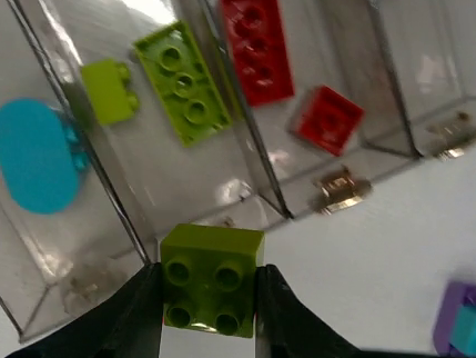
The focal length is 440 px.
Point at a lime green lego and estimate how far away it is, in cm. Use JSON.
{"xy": [210, 262], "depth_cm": 13.5}
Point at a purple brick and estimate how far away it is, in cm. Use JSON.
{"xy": [459, 294], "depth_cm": 31.9}
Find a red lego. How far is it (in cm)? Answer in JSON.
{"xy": [250, 8], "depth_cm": 23.7}
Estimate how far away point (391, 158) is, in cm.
24.6
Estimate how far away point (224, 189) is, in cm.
28.6
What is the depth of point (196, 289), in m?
0.14
